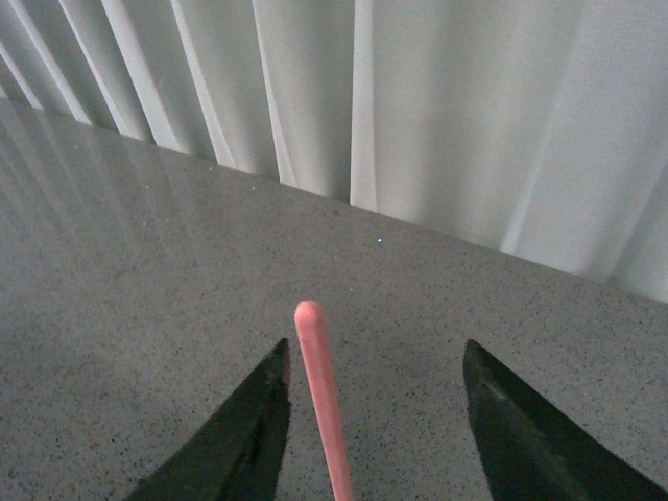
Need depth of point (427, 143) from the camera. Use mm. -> 458
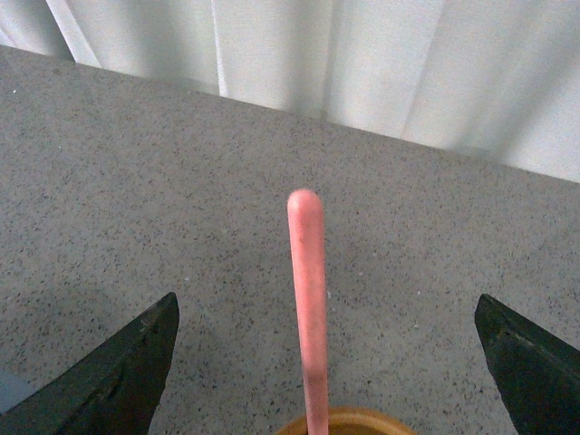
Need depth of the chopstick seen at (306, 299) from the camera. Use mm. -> 90
